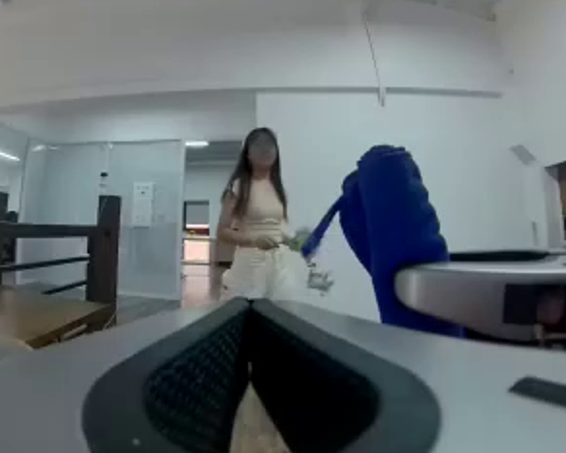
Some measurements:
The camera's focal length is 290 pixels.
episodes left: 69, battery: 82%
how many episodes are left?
There are 69 episodes left.
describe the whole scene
A person with long dark hair and light clothes stands in a white-walled indoor space, facing the camera. A bright blue fabric item is bunched up on the right over a grey surface, and dark gripper jaws fill the bottom of the frame. On the left there's dark wooden furniture in front of a glass partition.
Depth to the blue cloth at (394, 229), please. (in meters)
0.17
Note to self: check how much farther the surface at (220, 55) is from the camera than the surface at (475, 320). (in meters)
1.95
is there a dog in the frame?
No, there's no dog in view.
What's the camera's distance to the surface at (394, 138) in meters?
2.21
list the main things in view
person, blue fabric, gripper jaws, wooden furniture, glass partition
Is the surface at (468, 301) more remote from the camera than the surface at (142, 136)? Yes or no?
no
